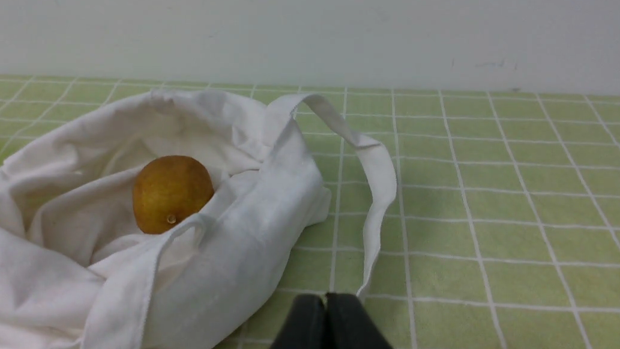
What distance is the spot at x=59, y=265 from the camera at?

Depth: 254 millimetres.

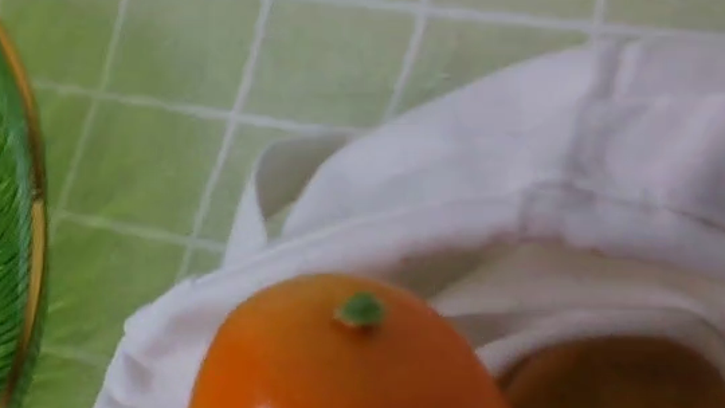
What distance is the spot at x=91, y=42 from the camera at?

Depth: 401 millimetres.

